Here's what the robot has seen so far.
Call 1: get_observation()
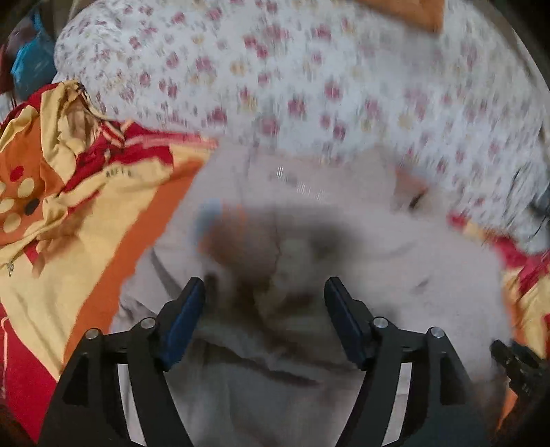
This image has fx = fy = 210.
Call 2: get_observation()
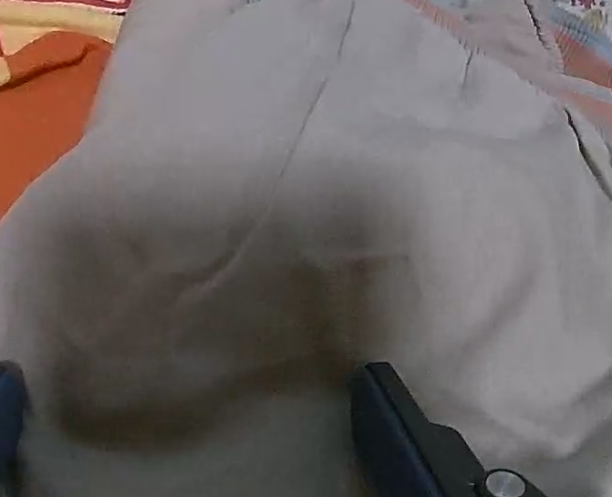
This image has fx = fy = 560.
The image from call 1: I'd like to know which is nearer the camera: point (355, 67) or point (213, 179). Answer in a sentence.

Of the two, point (355, 67) and point (213, 179), the one nearest the camera is point (213, 179).

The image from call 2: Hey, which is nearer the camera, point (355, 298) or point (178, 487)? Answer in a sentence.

Of point (178, 487) and point (355, 298), the one nearer the lens is point (178, 487).

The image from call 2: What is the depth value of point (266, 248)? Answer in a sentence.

Point (266, 248) is at a depth of 12.5 cm.

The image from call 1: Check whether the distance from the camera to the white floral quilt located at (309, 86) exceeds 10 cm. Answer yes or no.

Yes

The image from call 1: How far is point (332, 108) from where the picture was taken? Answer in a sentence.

Along the camera's viewing axis, point (332, 108) is 25.1 cm out.

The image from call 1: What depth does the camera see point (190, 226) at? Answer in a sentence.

The camera's distance to point (190, 226) comes out to 13.7 cm.

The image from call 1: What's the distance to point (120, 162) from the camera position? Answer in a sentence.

Measured from the camera, point (120, 162) is 23.4 cm away.

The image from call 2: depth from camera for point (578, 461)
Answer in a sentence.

The depth of point (578, 461) is 11.4 cm.

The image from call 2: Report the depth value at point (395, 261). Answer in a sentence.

Point (395, 261) sits 13.0 cm from the camera.

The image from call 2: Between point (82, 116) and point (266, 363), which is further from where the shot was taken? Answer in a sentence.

Between point (266, 363) and point (82, 116), the greater distance from the camera belongs to point (82, 116).

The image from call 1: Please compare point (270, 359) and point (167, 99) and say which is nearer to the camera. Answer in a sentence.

Weighing point (270, 359) against point (167, 99) for camera distance, the nearer is point (270, 359).

